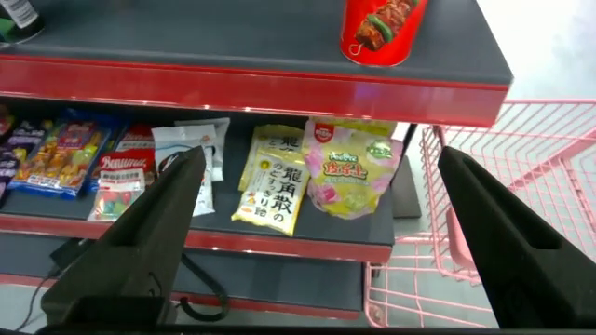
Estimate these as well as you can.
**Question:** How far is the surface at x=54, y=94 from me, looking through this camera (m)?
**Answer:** 0.376m

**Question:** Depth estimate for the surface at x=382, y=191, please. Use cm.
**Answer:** 58.1cm

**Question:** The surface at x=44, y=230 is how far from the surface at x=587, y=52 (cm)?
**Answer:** 260.0cm

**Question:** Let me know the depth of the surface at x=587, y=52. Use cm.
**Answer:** 173.6cm

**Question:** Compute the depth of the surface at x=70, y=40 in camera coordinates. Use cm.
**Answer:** 33.7cm

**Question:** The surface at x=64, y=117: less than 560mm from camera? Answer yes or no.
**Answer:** No

